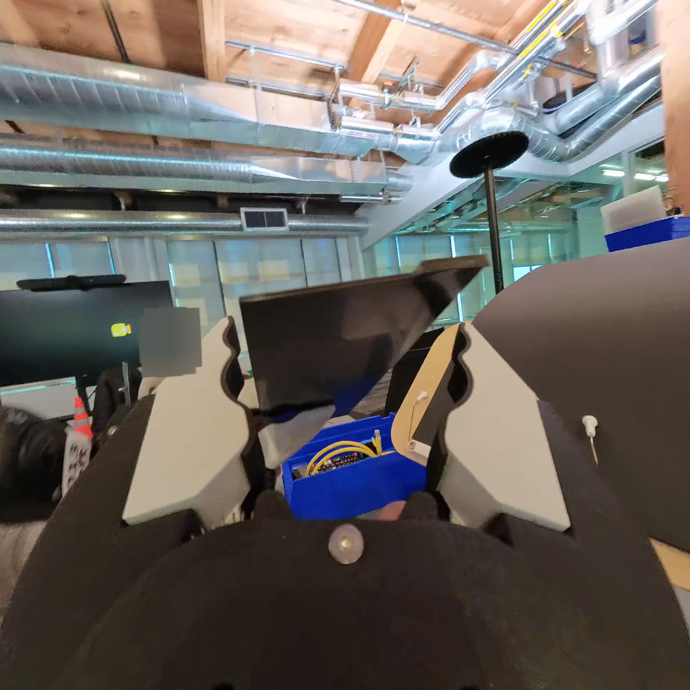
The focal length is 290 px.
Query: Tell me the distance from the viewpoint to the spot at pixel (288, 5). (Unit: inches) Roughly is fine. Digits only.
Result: 85
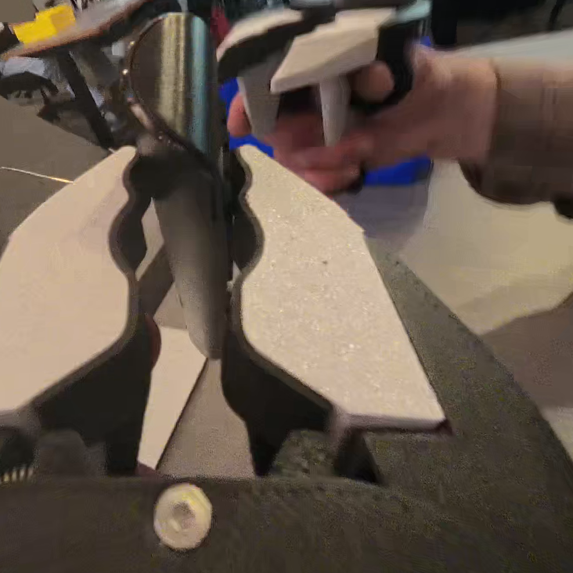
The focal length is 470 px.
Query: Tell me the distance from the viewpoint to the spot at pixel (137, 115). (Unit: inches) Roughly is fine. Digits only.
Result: 3
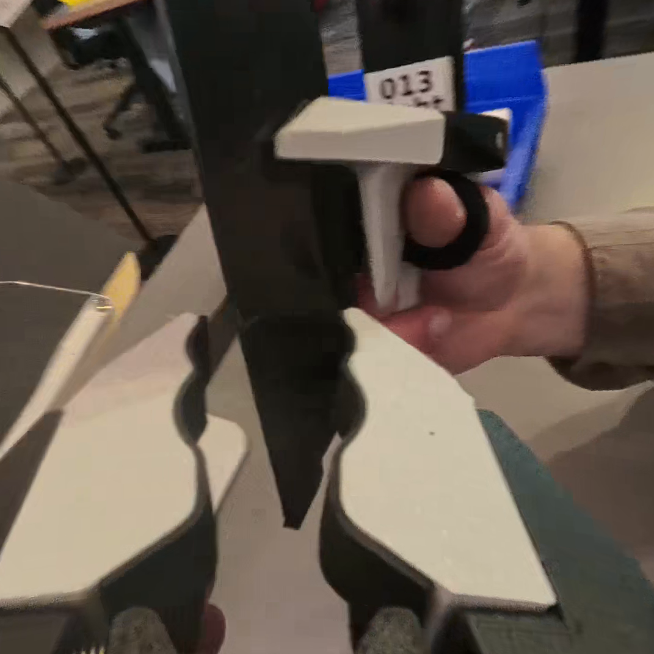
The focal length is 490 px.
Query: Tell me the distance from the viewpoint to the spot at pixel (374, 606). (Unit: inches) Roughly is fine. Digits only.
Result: 3
